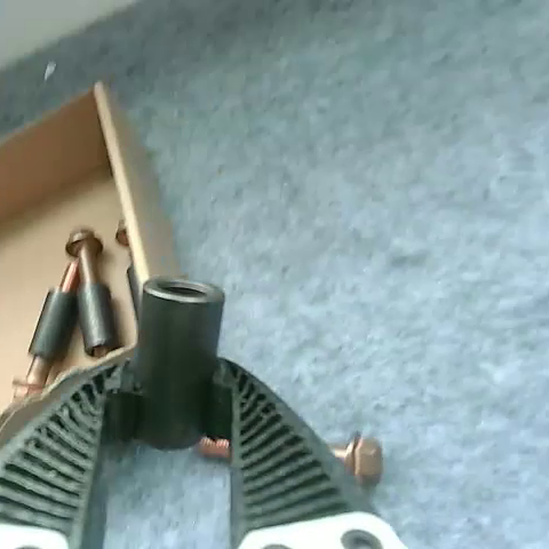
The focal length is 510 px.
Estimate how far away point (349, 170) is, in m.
0.252
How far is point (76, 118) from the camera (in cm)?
28.8
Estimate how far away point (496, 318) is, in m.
0.197
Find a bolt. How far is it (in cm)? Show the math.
Pixel: (82, 246)
Opposite edges: (75, 230), (97, 272)
Span in the image = sqrt((97 - 75)^2 + (272 - 230)^2) = 47 px
Actual span ≈ 2.6 cm
Depth = focal length * actual span / span in the image = 510 * 2.6 / 47 = 28.2 cm
